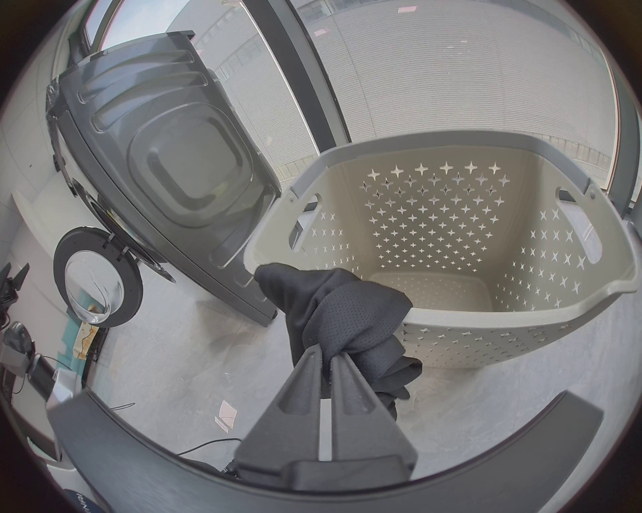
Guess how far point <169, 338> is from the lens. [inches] 26.7 in
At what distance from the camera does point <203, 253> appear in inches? 12.9 in
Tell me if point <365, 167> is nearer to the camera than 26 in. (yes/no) Yes
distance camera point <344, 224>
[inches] 13.3 in
